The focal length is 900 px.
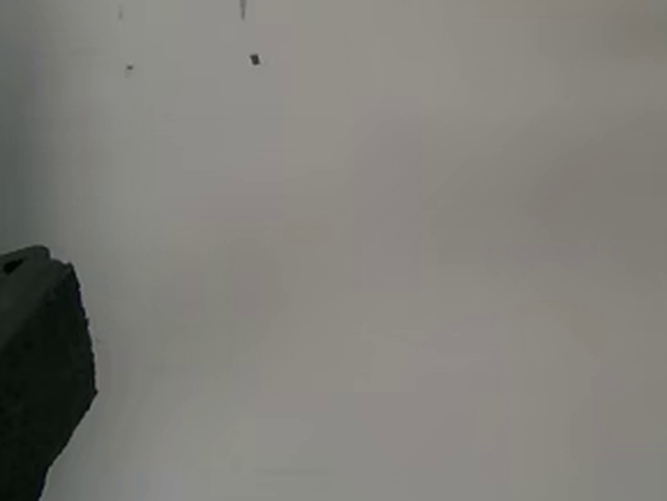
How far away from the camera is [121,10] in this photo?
449 mm

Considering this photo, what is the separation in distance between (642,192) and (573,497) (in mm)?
139

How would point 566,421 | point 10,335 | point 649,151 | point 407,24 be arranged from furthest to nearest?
point 407,24
point 649,151
point 566,421
point 10,335

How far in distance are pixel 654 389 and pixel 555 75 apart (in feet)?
0.515

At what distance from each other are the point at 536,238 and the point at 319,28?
0.149 meters

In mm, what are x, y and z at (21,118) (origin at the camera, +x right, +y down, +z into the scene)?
(-138, -60, 428)

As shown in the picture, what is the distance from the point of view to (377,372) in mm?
368

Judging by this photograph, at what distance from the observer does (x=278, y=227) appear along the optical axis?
1.303 ft

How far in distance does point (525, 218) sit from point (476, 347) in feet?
0.208

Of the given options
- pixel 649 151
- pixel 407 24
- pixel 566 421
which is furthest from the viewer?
pixel 407 24

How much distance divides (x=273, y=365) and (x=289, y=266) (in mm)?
43

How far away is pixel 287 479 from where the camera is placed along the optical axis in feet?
1.162

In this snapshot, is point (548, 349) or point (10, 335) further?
point (548, 349)

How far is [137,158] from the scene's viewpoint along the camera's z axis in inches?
16.36

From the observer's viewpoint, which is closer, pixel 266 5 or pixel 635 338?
pixel 635 338

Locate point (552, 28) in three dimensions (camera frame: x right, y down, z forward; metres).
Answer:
(0.108, -0.110, 0.431)

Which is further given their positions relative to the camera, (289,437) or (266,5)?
(266,5)

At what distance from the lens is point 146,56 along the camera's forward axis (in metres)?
0.437

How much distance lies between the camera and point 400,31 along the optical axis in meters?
0.435

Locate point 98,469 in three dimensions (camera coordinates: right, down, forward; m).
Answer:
(-0.087, 0.082, 0.361)

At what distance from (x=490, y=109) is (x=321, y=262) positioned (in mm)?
108

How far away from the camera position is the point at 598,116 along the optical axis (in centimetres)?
41.0

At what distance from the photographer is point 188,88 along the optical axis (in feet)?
1.406
